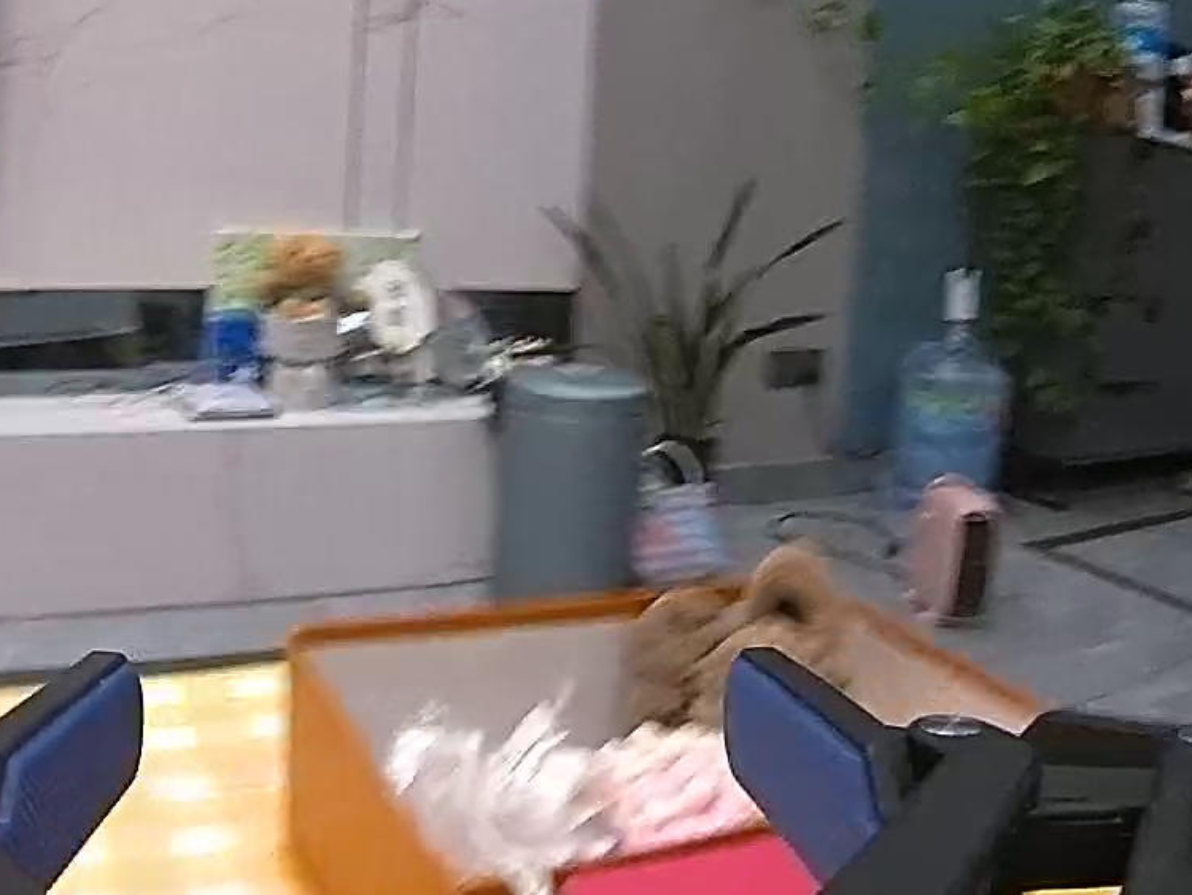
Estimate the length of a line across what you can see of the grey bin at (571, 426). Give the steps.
Actual size ~ 22.1 cm
Edge pixels: (498, 481), (638, 484)
Size in pixels = sqrt((638 - 498)**2 + (484 - 481)**2) = 140 px
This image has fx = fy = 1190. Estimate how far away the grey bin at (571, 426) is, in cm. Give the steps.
Distance = focal length * actual size / size in pixels = 1190 * 22.1 / 140 = 187.8 cm
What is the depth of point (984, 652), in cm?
176.6
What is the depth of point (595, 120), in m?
2.242
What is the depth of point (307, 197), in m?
2.048
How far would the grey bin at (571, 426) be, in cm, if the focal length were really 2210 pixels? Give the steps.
Distance = focal length * actual size / size in pixels = 2210 * 22.1 / 140 = 348.9 cm
